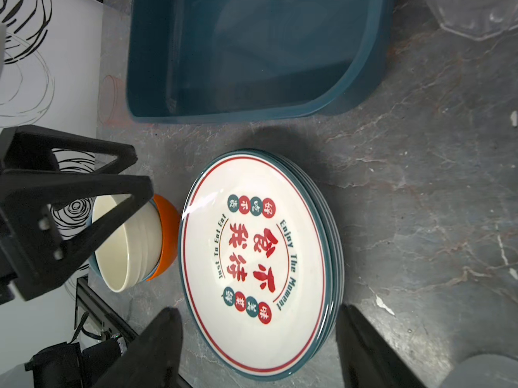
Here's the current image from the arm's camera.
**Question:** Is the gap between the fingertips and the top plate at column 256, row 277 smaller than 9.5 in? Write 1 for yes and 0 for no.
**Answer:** 1

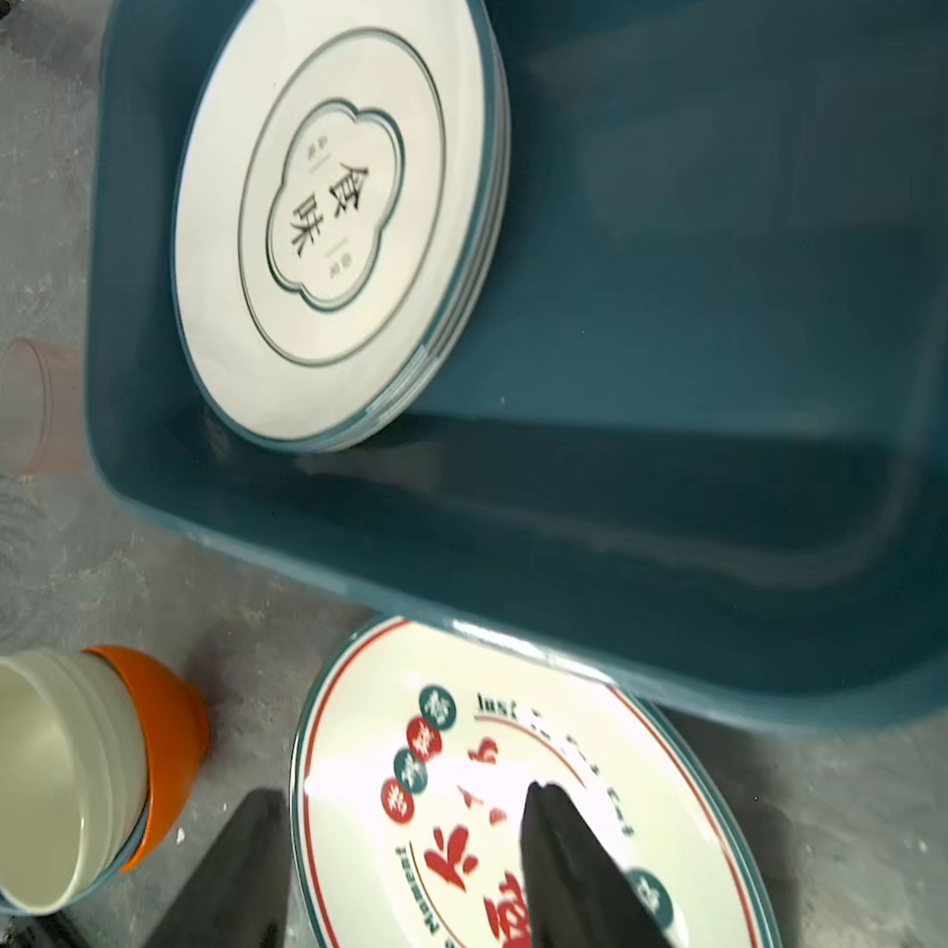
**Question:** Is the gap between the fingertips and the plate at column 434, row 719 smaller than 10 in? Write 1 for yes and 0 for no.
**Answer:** 1

